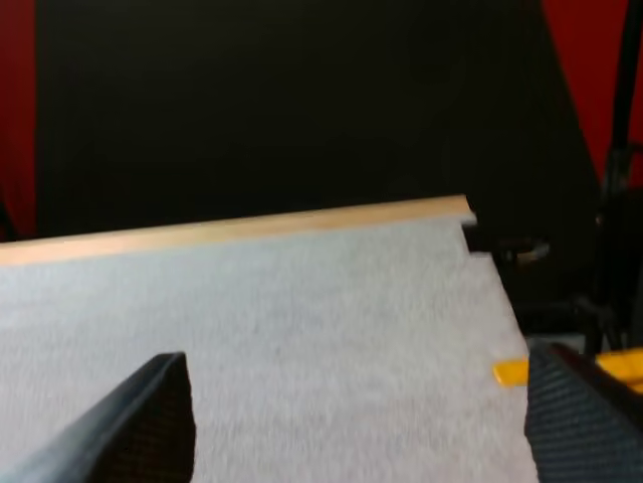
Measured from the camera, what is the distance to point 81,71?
1179 mm

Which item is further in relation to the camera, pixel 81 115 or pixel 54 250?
pixel 81 115

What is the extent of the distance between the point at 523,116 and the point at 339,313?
0.706 metres

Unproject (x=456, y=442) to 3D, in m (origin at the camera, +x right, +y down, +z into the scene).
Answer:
(0.099, 0.148, 0.476)

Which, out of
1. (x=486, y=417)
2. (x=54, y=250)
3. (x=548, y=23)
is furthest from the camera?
(x=548, y=23)

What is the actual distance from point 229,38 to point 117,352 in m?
0.739

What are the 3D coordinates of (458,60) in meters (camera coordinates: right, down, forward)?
(0.242, -0.355, 1.149)

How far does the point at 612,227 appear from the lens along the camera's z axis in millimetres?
943

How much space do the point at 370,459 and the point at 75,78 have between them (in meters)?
1.004

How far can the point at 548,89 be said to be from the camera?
1.143m

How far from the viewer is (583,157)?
114.3 centimetres

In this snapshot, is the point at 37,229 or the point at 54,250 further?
the point at 37,229

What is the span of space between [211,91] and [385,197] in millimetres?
384

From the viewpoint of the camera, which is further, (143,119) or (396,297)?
(143,119)

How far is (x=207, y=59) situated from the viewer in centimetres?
115.4

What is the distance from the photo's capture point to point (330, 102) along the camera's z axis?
1.146m

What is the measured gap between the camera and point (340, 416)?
0.510 metres

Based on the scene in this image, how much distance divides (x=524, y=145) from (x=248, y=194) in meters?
0.521

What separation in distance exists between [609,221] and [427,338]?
51.4 centimetres

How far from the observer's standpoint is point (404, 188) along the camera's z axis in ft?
3.706

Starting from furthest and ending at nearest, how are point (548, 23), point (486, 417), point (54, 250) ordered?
point (548, 23) > point (54, 250) > point (486, 417)

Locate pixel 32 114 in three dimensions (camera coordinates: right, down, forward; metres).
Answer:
(-0.578, -0.267, 1.204)

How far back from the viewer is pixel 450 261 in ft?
2.146
